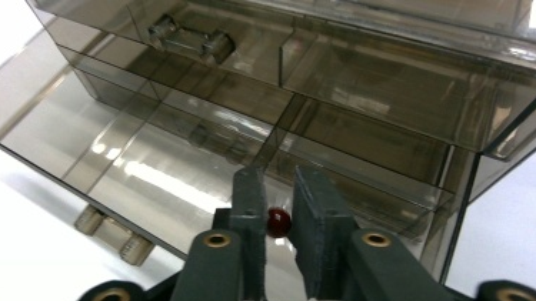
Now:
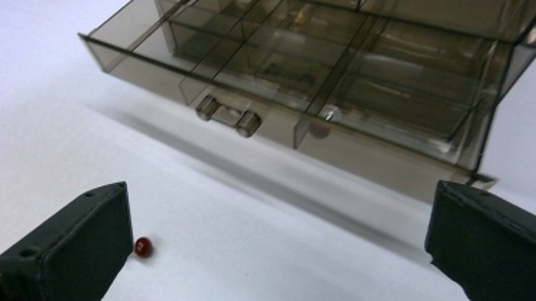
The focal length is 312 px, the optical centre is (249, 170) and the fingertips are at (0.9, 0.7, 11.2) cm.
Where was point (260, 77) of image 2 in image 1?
[187, 140]
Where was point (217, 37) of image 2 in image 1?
[131, 92]
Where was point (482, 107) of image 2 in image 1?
[444, 208]
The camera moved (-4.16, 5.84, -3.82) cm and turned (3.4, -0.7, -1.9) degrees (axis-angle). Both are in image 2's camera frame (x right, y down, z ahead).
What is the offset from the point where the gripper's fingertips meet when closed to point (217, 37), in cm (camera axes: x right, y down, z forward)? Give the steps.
Match in image 1: (131, 92)
Lens distortion: small
Corrected for the turn = (131, 92) rotated by (-3.4, 0.7, 1.9) degrees = (139, 108)
Disparity in x = 139 - 217 = -78 px
Pixels from centre = 139 - 249 = -110 px
Depth = (focal length × move right - pixels from centre × move ahead) / disparity = (312 × (-4.16) - (-110) × (-3.82)) / (-78) = (-1297.92 - 420.2) / (-78) = -1718.12 / (-78) = 22.0 cm
Right of the camera = (x - centre x) × depth / focal length = (217 - 249) × 22.0 / 312 = -2.3 cm
Down from the camera = (y - centre y) × depth / focal length = (37 - 170) × 22.0 / 312 = -9.4 cm
Offset = (right, down, depth) - fingertips = (-2.3, -9.4, 22.0) - (0.9, 0.7, 11.2) = (-3.2, -10.1, 10.8) cm
If I closed now, would that point be between the fingertips? no
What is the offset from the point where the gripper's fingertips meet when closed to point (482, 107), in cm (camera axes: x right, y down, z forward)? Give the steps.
Match in image 1: (444, 208)
Lens distortion: small
Corrected for the turn = (444, 208) rotated by (-3.4, 0.7, 1.9) degrees = (450, 234)
Disparity in y = 234 - 107 = 127 px
Pixels from centre = 234 - 170 = 64 px
Depth = (focal length × move down - pixels from centre × move ahead) / disparity = (312 × 5.84 - 64 × (-3.82)) / 127 = (1822.08 - (-244.48)) / 127 = 2066.56 / 127 = 16.3 cm
Right of the camera = (x - centre x) × depth / focal length = (482 - 249) × 16.3 / 312 = 12.2 cm
Down from the camera = (y - centre y) × depth / focal length = (107 - 170) × 16.3 / 312 = -3.3 cm
Offset = (right, down, depth) - fingertips = (12.2, -3.3, 16.3) - (0.9, 0.7, 11.2) = (11.3, -4.0, 5.1) cm
If I closed now, would that point be between the fingertips? no
